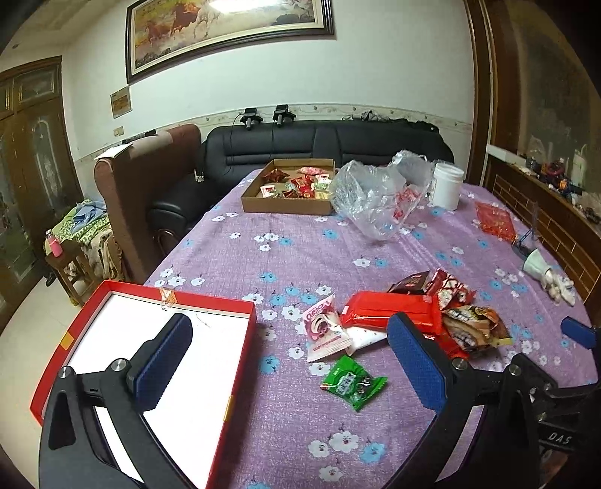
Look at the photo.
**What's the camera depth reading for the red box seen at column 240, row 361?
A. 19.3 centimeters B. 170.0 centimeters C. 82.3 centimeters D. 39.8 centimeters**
A. 19.3 centimeters

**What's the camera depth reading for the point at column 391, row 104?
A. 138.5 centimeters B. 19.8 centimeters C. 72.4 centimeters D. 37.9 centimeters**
A. 138.5 centimeters

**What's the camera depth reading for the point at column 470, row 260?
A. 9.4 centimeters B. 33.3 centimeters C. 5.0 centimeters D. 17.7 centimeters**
B. 33.3 centimeters

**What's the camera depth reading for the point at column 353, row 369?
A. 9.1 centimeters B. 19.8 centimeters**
B. 19.8 centimeters

